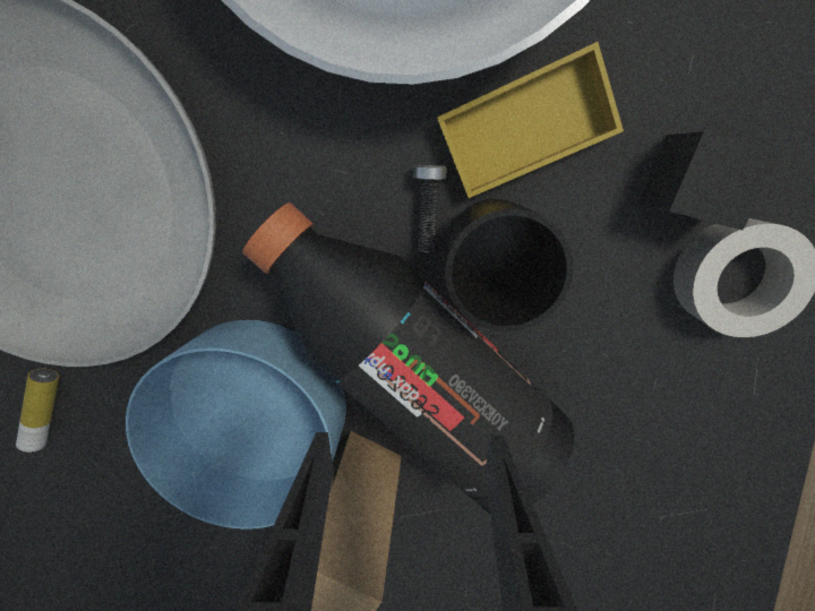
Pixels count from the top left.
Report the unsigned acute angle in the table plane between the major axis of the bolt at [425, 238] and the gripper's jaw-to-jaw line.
89°
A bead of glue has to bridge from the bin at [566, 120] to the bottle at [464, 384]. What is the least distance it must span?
40 millimeters
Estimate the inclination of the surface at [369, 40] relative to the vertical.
44°
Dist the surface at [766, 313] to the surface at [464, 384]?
143 millimeters
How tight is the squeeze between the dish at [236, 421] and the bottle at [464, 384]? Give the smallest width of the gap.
12 millimeters
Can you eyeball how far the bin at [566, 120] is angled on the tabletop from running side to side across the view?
24°
